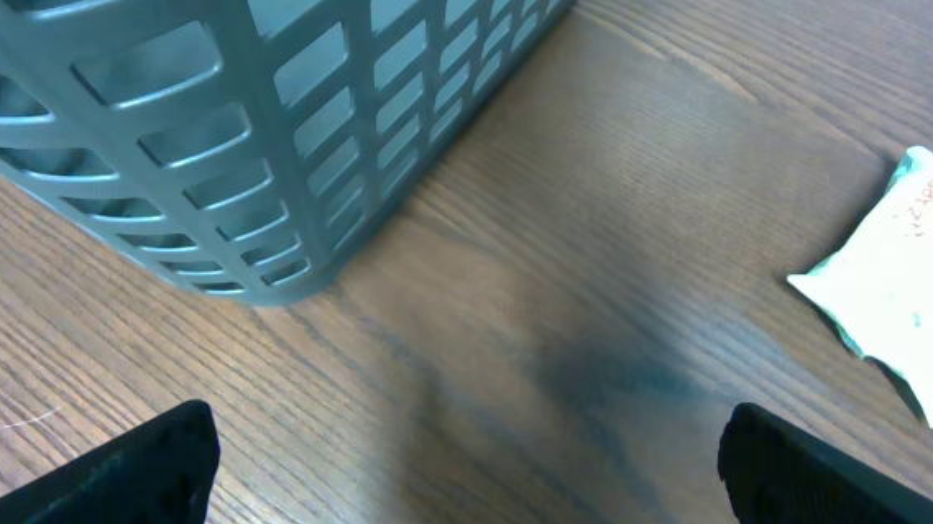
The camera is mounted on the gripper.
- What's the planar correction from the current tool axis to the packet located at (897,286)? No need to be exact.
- Move 20 centimetres to the right and 5 centimetres down.
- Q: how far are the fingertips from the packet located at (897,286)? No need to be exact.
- Around 26 centimetres, I'd say.
